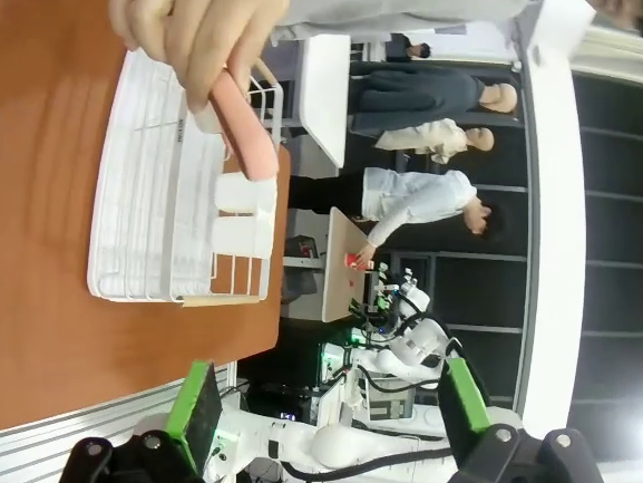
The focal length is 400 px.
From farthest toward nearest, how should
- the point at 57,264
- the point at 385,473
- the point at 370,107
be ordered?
the point at 370,107
the point at 385,473
the point at 57,264

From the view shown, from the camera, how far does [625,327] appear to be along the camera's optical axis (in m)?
3.736

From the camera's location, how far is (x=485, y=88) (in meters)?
2.043

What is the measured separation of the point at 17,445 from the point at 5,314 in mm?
211

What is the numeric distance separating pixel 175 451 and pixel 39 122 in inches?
18.08

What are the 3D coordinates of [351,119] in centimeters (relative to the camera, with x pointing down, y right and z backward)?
(-65.3, 16.0, -210.9)

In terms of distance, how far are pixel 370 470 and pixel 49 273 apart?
729 millimetres

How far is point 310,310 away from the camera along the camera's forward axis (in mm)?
2858

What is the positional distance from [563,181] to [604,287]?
4.364ft

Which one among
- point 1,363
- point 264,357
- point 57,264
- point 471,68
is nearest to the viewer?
point 1,363

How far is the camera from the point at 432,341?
1134 mm

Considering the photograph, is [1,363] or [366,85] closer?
[1,363]

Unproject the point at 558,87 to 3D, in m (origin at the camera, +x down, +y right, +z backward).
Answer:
(-1.897, 2.871, -4.094)

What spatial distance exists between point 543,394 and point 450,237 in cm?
208.1

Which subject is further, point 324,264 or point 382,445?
point 324,264

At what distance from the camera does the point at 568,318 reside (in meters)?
3.743

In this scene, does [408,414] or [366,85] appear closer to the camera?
[366,85]

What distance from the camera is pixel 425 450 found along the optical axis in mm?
794

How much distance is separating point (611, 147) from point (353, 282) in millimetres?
3927

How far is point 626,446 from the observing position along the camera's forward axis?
3529 millimetres

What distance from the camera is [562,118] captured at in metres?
4.042

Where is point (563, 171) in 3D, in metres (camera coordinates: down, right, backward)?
(-0.815, 2.720, -3.966)

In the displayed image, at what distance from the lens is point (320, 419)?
6.405 ft
